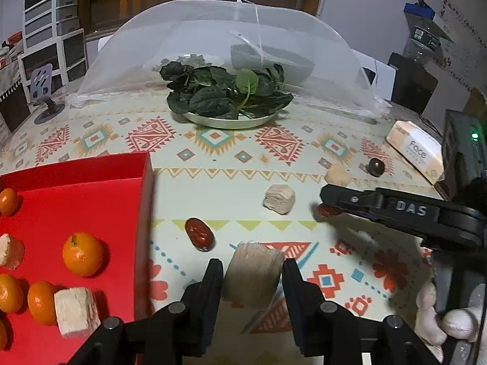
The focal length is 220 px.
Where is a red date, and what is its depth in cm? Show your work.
Location: (201, 235)
Edges: (189, 218), (210, 249)
Size in pixels = sqrt((210 - 189)**2 + (249 - 218)**2) = 37 px
Real size ~ 3.2 cm
Distance = focal length * real size / size in pixels = 220 * 3.2 / 37 = 19.0 cm
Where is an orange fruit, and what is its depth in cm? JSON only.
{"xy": [82, 253], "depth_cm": 12.9}
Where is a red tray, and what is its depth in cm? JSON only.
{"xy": [102, 197], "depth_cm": 19.4}
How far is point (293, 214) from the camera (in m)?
0.226
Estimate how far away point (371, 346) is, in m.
0.062
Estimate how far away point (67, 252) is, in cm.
12.3
